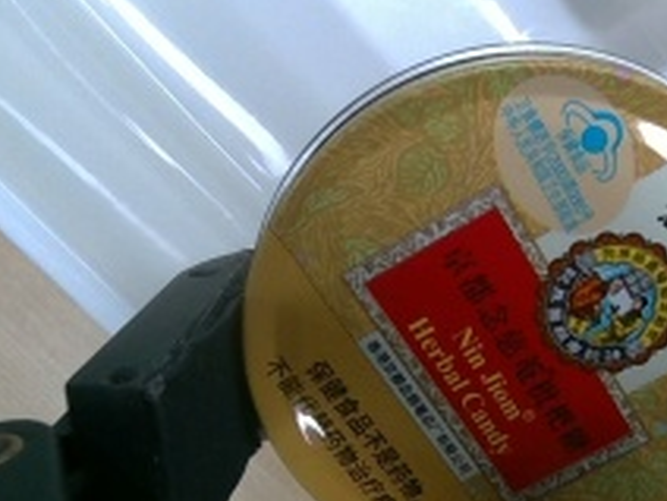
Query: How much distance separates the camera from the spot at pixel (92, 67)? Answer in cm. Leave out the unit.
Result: 25.6
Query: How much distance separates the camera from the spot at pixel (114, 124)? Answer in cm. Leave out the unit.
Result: 25.9
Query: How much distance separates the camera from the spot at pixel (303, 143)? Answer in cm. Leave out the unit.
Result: 25.3
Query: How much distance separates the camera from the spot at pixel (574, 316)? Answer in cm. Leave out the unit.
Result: 7.7
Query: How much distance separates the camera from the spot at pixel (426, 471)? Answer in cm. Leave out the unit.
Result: 8.5
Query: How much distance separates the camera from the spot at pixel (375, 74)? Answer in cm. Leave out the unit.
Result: 24.7
